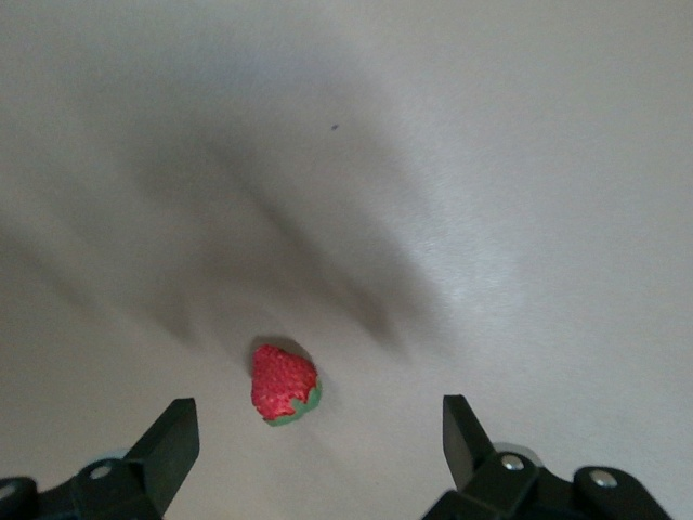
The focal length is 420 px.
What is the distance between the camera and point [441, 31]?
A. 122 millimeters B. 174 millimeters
B
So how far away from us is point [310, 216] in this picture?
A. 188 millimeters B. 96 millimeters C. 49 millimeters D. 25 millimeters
A
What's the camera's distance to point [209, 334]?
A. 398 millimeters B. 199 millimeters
B
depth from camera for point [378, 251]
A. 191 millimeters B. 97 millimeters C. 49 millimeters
A
